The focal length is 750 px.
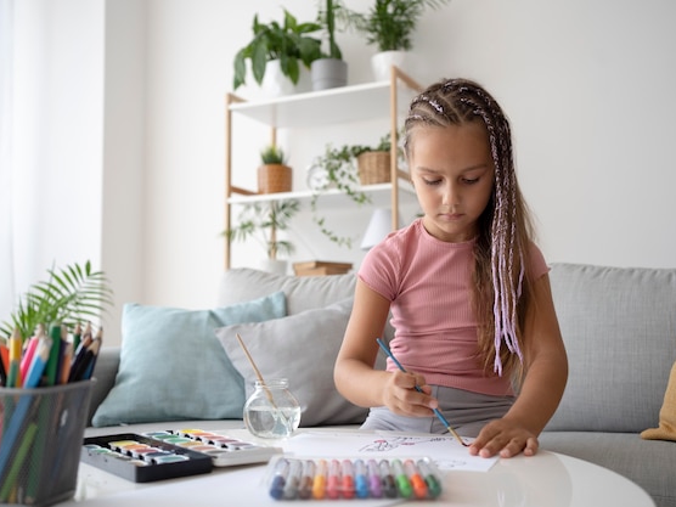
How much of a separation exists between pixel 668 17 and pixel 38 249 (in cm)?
286

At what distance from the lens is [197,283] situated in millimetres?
3570

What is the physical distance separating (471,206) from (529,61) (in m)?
1.91

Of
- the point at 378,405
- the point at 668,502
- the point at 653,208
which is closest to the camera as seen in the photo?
the point at 378,405

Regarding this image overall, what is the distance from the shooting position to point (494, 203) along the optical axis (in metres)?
1.29

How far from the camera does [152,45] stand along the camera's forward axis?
12.4 ft

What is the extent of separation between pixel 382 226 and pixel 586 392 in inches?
44.9

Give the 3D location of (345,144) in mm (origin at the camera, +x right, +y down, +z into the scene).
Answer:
(34, -477, 3254)

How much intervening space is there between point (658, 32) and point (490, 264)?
75.0 inches

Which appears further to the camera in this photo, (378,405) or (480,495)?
(378,405)

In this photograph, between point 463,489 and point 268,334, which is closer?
point 463,489

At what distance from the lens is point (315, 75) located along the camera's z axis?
304 centimetres

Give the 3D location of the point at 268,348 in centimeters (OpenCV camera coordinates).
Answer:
(-18, 25, 196)

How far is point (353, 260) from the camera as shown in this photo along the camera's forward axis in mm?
3226

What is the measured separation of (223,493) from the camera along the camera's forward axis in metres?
0.73

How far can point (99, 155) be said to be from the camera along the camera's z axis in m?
3.51

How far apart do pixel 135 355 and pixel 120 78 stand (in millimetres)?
2027

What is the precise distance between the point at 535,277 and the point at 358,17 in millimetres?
2205

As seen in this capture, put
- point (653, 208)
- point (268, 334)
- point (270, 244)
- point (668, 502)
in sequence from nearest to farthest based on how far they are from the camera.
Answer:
point (668, 502) < point (268, 334) < point (653, 208) < point (270, 244)

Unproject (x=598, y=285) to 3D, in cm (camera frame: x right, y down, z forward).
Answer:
(71, 9, 202)

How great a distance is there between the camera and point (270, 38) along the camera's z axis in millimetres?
3040

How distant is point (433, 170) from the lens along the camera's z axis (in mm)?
1198

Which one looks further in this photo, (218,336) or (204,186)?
(204,186)
